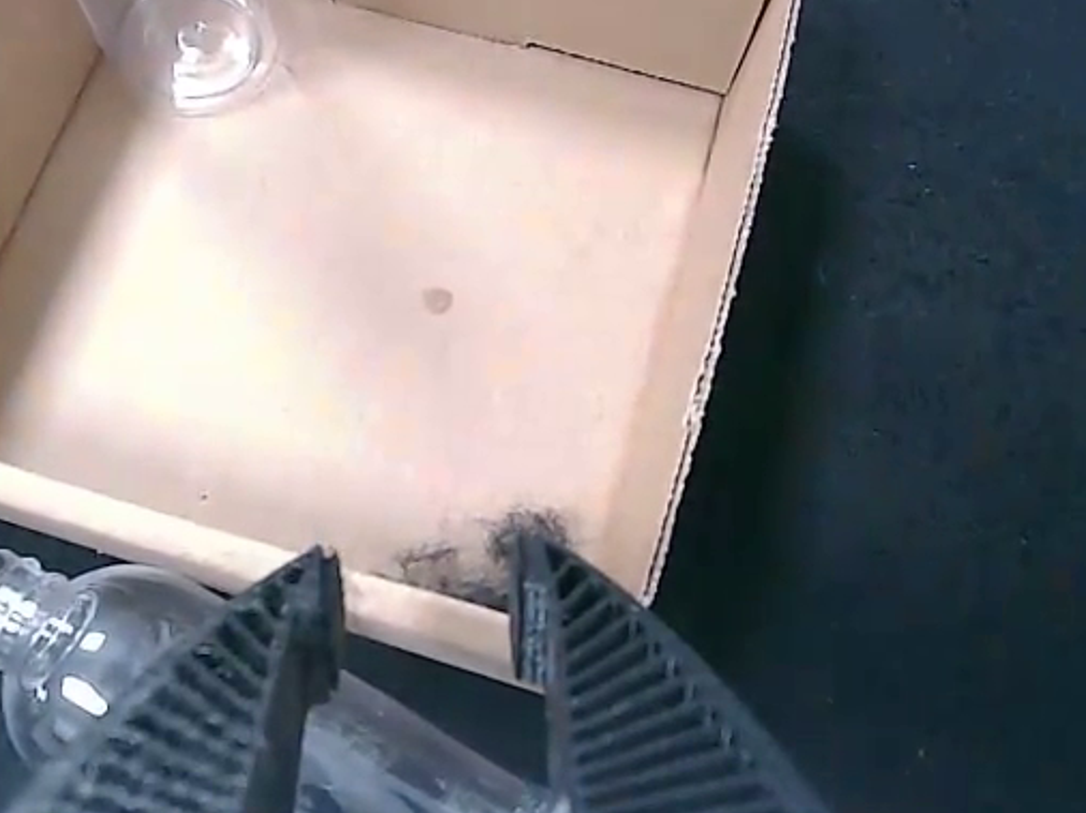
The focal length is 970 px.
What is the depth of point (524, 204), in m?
0.226
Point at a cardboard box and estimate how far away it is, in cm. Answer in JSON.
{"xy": [393, 307], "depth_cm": 21.9}
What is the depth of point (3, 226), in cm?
22.3
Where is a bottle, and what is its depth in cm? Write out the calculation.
Position in the image: (179, 18)
Opposite edges: (93, 32), (273, 32)
Size in the image = 273 - 93 = 180 px
True size ≈ 4.2 cm
Depth = focal length × true size / size in the image = 970 × 4.2 / 180 = 22.6 cm
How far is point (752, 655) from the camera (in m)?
0.196
